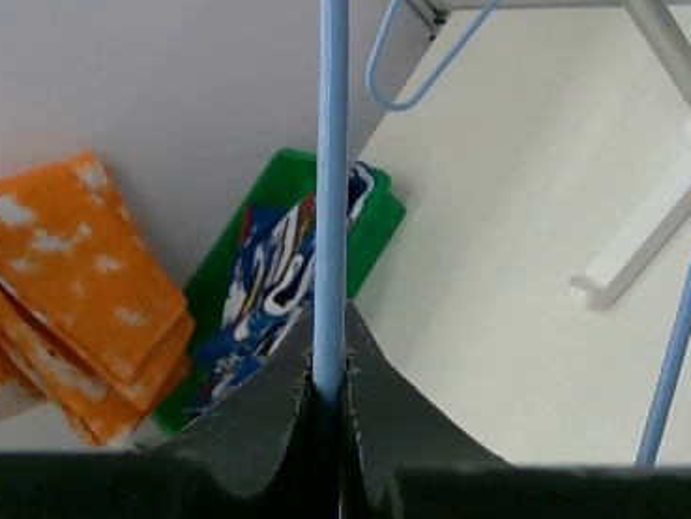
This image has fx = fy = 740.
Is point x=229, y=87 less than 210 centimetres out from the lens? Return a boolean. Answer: True
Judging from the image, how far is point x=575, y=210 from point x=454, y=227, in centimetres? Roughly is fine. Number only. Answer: 14
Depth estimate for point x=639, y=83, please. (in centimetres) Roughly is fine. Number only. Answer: 70
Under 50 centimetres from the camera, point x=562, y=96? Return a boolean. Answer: False
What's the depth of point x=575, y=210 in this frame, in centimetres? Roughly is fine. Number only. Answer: 67
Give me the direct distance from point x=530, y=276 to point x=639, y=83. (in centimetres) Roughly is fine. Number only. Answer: 22
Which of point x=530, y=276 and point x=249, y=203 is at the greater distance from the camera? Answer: point x=249, y=203
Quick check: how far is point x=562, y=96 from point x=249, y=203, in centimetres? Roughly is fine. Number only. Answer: 42
